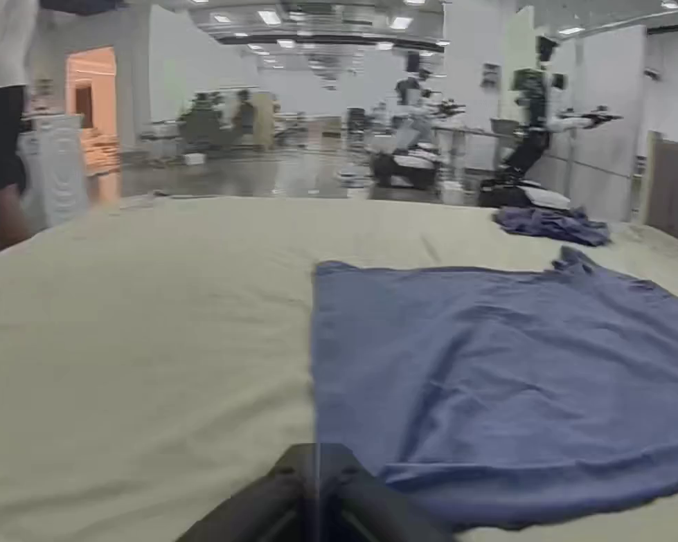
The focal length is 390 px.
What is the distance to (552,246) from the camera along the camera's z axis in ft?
2.843

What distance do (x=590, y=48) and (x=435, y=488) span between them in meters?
4.054

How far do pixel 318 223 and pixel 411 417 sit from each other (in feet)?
2.175

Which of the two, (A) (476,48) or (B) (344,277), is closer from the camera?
(B) (344,277)

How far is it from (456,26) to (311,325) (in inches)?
268.27

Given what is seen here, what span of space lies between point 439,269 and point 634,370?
0.346 m

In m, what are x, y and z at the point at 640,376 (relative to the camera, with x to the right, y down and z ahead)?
(0.347, 0.118, 0.357)

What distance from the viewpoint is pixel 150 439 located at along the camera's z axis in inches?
10.29

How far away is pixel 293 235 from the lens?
0.815m

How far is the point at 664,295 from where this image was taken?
57.4 cm

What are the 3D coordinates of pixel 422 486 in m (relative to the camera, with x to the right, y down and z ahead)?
(0.058, 0.145, 0.237)

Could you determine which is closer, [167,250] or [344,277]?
[344,277]

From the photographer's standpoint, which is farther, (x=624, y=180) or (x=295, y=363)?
(x=624, y=180)

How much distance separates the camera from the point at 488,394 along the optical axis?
336 mm

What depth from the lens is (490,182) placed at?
291.3cm

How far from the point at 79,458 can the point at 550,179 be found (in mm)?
4505

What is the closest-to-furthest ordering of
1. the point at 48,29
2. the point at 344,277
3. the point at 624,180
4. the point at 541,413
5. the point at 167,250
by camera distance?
the point at 541,413, the point at 344,277, the point at 167,250, the point at 624,180, the point at 48,29

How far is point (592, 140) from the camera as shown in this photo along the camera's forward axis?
9.808 ft

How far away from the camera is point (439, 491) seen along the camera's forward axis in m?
0.234

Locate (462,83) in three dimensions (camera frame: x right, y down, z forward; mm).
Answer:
(2054, -3075, 5812)

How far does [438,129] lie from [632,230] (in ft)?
10.723

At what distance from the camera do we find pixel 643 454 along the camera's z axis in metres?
0.239

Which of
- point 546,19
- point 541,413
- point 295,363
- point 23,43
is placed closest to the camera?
point 541,413
